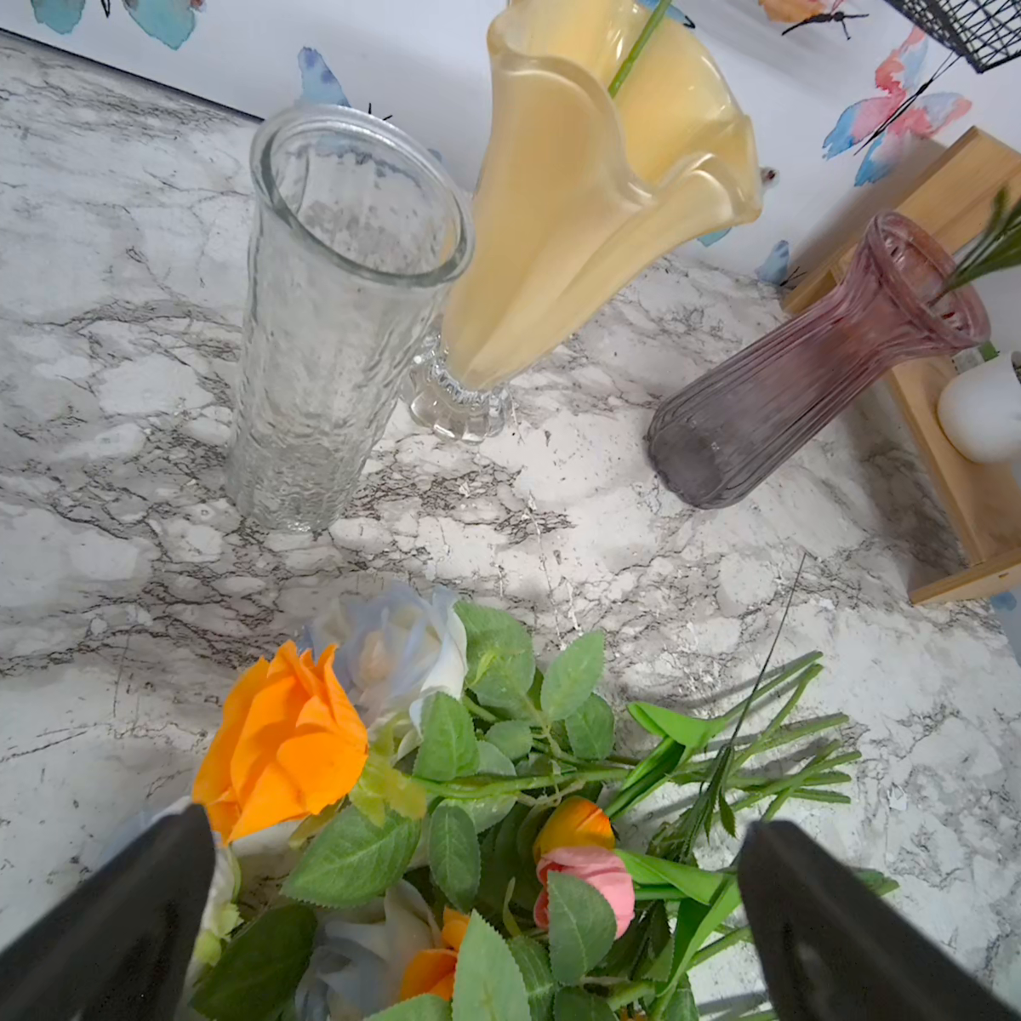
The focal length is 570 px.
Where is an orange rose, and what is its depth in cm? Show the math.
Position in the image: (288, 753)
Edges: (200, 768), (352, 707)
Size in pixels = sqrt((352 - 200)^2 + (768 - 707)^2) = 164 px
True size: about 5.9 cm
Distance = focal length * true size / size in pixels = 570 * 5.9 / 164 = 20.5 cm
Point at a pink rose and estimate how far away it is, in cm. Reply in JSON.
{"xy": [588, 863], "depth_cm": 24.9}
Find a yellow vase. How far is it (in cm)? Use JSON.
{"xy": [611, 175], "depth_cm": 22.1}
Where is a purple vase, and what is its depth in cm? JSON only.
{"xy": [758, 406], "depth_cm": 40.1}
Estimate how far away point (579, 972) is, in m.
0.23
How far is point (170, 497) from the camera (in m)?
0.32
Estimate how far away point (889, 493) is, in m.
0.64
